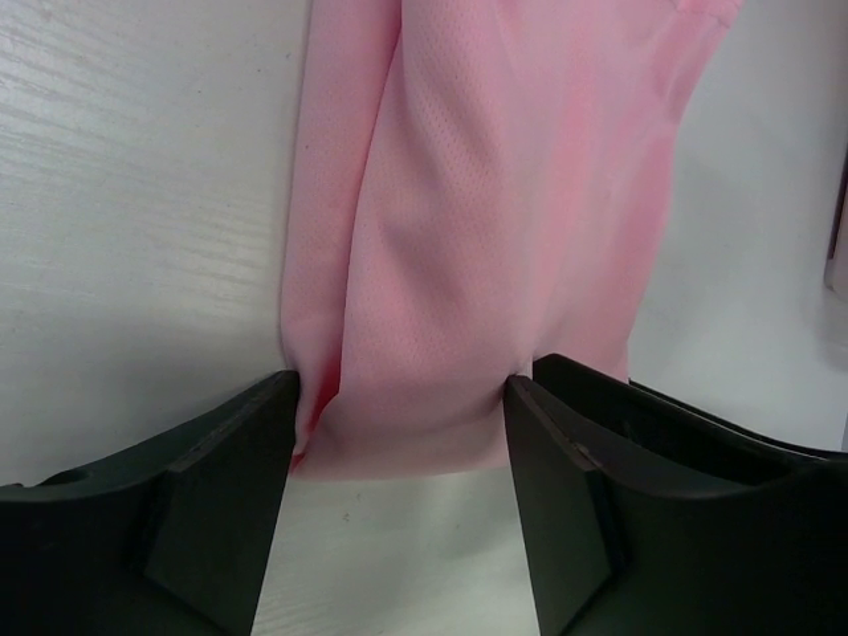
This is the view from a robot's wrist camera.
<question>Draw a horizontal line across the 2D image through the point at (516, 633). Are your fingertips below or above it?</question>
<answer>above</answer>
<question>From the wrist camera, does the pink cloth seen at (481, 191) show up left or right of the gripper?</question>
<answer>right</answer>
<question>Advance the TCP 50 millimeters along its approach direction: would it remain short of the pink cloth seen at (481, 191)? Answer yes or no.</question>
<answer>no</answer>
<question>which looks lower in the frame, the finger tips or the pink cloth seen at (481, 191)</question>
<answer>the finger tips</answer>
